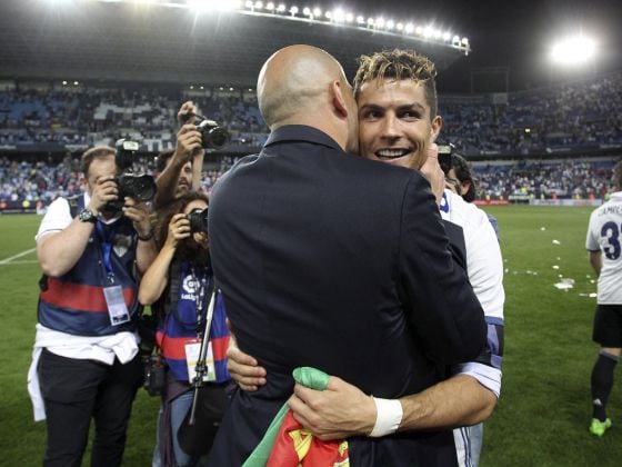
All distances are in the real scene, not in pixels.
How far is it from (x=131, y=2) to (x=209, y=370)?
31634 millimetres

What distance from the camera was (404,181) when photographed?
110 centimetres

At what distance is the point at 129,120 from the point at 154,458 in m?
43.8

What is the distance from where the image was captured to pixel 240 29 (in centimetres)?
3360

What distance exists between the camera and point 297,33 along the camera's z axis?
34.5 meters

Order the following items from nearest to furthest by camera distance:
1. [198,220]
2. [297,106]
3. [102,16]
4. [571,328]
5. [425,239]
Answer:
1. [425,239]
2. [297,106]
3. [198,220]
4. [571,328]
5. [102,16]

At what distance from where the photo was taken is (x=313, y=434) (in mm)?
1205

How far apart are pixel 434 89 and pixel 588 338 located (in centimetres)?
569

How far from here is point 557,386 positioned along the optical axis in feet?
15.8

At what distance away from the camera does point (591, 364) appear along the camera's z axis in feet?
17.5

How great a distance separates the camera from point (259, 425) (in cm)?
134

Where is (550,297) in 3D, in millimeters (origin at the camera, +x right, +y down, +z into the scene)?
(4271, 1139, 8321)

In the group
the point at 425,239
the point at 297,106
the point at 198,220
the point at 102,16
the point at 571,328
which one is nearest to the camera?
the point at 425,239

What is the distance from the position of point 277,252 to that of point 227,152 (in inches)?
1768

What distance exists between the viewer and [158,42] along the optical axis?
35490 millimetres

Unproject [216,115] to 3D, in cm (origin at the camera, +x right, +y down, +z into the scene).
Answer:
(-907, -1131, 4482)

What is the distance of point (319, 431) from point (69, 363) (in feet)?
6.41

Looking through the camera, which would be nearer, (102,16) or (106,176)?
(106,176)

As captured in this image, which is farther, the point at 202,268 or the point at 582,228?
the point at 582,228

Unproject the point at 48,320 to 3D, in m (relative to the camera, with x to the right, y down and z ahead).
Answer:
(-1.47, 0.49, 2.64)

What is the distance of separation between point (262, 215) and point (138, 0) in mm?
32352

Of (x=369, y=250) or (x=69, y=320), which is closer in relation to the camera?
(x=369, y=250)

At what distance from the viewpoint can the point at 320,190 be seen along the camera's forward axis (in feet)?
3.73
